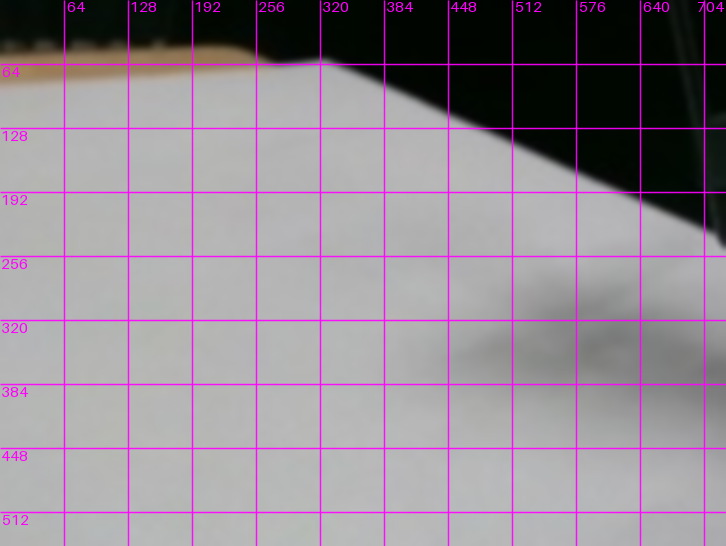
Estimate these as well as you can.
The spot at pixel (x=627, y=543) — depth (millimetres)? about 302 millimeters
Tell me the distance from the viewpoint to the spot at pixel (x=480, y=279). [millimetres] about 461 millimeters
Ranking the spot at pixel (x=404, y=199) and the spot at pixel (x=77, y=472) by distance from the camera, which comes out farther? the spot at pixel (x=404, y=199)
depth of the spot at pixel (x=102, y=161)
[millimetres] about 461 millimeters
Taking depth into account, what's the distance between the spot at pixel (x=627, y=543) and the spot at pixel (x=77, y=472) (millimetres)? about 178 millimeters
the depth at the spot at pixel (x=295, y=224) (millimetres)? about 459 millimeters
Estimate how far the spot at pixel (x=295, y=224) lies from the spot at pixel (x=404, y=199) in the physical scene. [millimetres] about 92 millimeters
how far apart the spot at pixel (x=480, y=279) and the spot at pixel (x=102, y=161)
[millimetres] about 200 millimeters
